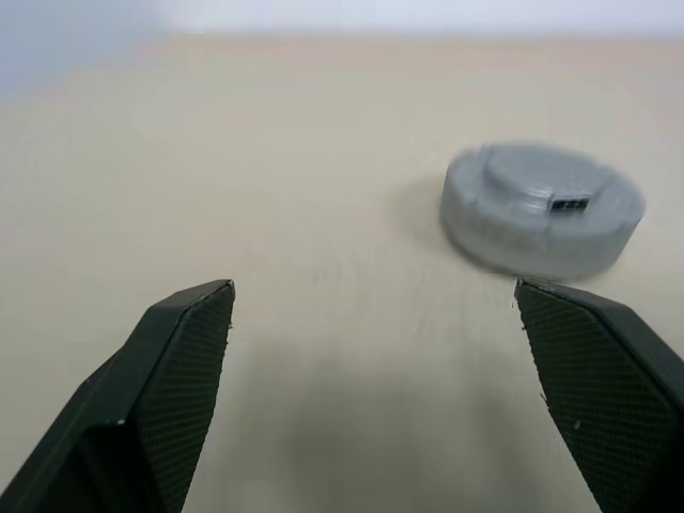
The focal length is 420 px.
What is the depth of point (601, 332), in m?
0.071
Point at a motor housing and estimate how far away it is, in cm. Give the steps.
Position in the image: (533, 229)
Edge pixels: (441, 196), (636, 227)
Size in pixels = √((636 − 441)² + (227 − 196)²) = 197 px
Actual size ≈ 8.4 cm
Distance from the camera = focal length × actual size ÷ size in pixels = 420 × 8.4 ÷ 197 = 17.9 cm
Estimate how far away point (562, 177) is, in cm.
18.6
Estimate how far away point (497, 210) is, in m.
0.181
